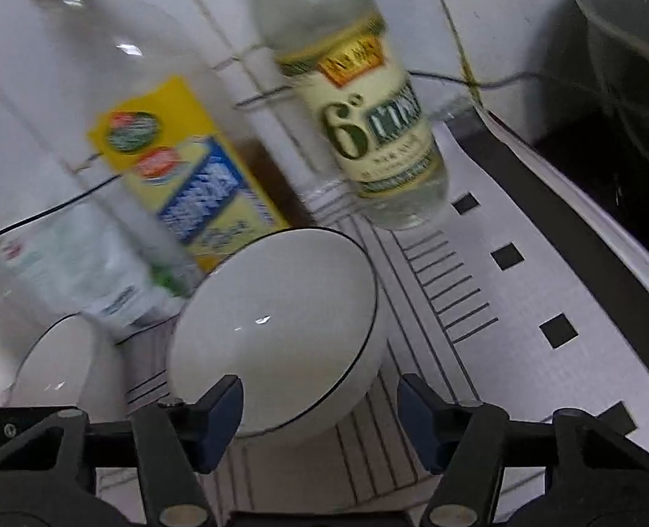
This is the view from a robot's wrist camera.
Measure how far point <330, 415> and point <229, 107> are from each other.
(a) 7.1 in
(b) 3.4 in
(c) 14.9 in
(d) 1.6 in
(a) 7.1 in
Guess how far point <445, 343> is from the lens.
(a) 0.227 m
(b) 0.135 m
(a) 0.227 m
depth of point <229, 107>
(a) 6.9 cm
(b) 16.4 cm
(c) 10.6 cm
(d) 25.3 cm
(d) 25.3 cm
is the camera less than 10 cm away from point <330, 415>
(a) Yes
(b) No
(b) No
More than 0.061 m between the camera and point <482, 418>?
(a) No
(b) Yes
(b) Yes
